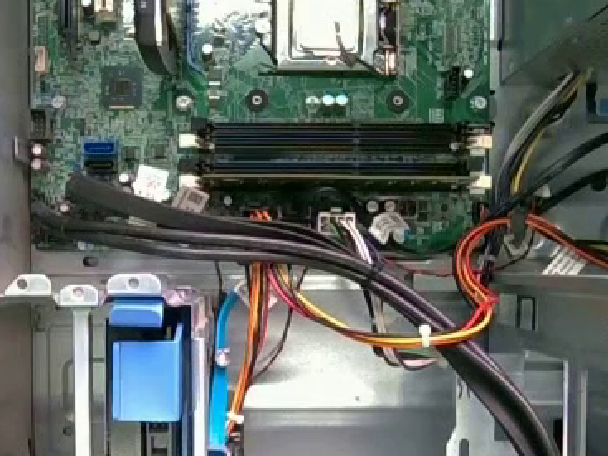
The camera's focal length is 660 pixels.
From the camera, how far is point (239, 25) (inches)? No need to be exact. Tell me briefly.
The depth of point (239, 25) is 14 in.
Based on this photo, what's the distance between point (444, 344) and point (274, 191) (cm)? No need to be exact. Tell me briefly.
From point (444, 344) to point (274, 191) it is 12 cm.
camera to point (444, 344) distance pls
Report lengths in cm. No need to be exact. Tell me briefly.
From where the picture was taken, point (444, 344) is about 27 cm away.
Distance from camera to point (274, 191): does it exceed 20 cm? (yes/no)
Yes
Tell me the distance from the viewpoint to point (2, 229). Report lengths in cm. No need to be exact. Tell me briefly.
Measured from the camera, point (2, 229) is 30 cm away.
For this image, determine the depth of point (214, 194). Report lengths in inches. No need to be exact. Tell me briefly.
Seen from the camera, point (214, 194) lies at a depth of 14 in.
